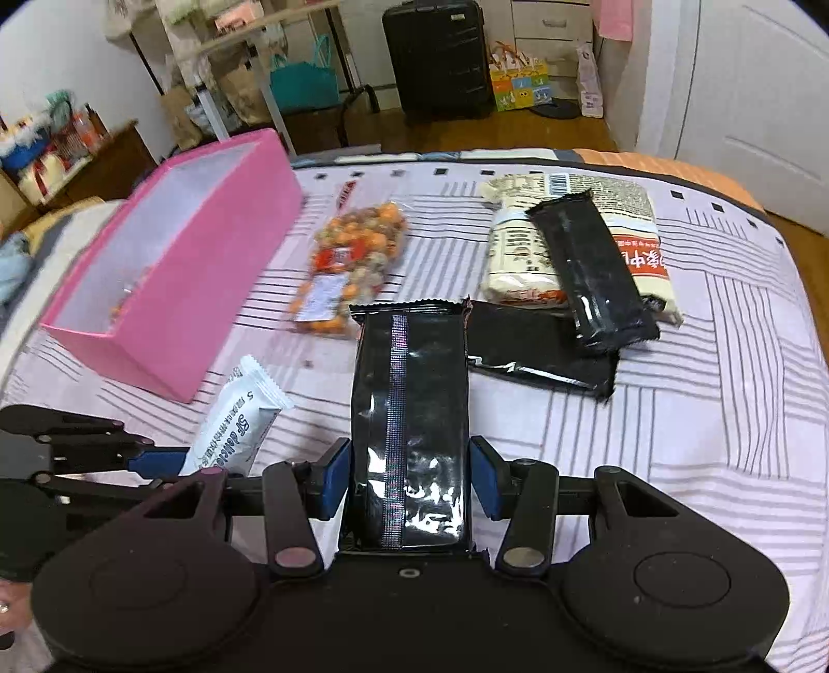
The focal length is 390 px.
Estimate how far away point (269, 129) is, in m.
0.35
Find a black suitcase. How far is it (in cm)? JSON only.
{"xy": [441, 57], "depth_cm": 109.8}
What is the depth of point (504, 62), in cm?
118.8
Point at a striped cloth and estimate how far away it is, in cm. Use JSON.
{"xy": [699, 413], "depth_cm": 20.9}
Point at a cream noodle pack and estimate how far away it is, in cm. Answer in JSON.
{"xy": [524, 253], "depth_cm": 27.0}
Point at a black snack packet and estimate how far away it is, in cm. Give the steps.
Location: (409, 424)
Endpoints: (351, 423), (468, 426)
Size in the image = sqrt((468 - 351)**2 + (426 - 423)**2) = 117 px
Physical size ~ 4.2 cm
Depth = focal length * physical size / size in the image = 390 * 4.2 / 117 = 14.0 cm
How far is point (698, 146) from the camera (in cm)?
81.6
